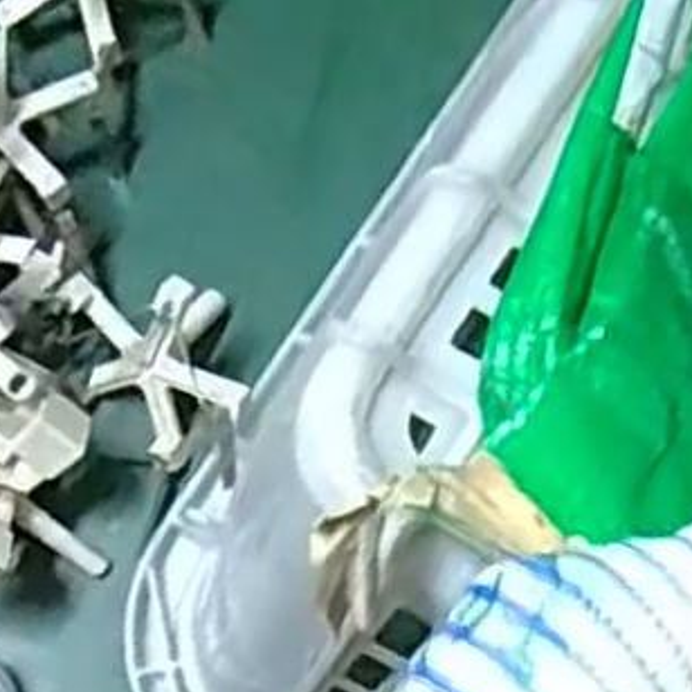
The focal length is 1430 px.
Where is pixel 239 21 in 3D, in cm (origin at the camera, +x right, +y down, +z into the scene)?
(-6.2, -18.4, 83.2)

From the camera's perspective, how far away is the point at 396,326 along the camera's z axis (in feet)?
1.162

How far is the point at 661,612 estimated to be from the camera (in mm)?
210

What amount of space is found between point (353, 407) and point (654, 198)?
8.3 cm

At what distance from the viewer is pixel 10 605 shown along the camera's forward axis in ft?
2.339

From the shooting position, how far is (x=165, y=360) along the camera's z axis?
0.703 meters

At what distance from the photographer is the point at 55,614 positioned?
71.6 centimetres

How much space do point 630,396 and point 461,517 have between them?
0.143 feet

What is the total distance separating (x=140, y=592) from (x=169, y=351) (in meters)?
0.123

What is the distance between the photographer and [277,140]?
0.812m

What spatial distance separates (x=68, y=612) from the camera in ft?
2.349

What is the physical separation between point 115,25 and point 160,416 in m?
0.224

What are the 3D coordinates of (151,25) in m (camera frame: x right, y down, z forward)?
(-0.110, -0.179, 0.816)

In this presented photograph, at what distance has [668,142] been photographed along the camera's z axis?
34.7 cm

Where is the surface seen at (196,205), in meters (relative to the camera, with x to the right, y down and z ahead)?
(-0.083, -0.077, 0.796)

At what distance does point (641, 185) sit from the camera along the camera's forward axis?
1.106 ft

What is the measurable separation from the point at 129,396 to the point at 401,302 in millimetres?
403

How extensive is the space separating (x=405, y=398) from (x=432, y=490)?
0.199ft
